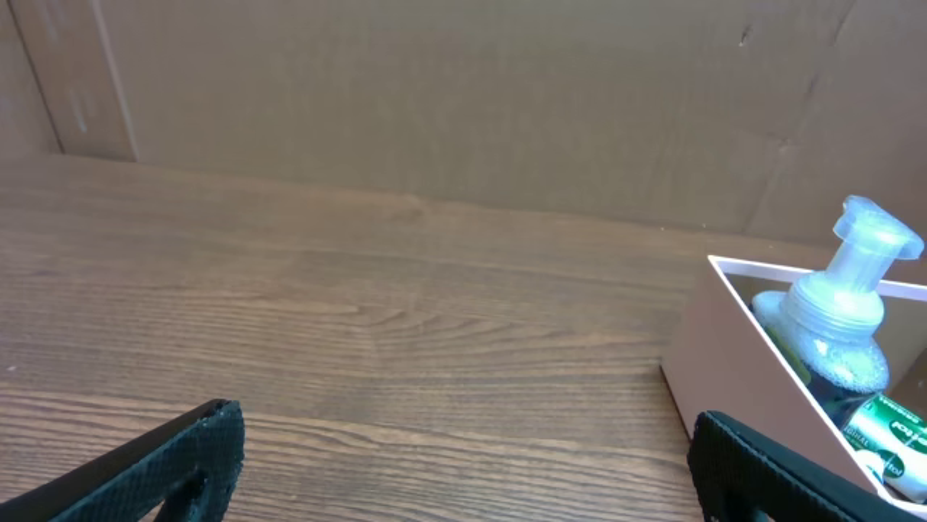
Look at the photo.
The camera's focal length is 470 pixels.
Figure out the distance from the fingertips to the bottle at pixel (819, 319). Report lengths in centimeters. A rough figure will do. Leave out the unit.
24
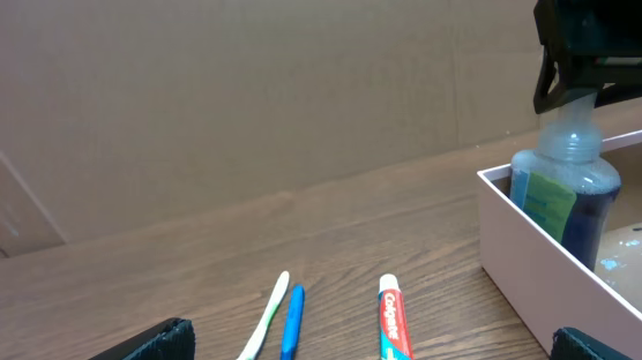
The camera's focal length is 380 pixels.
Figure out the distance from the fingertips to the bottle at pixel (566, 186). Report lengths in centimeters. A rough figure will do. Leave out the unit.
22
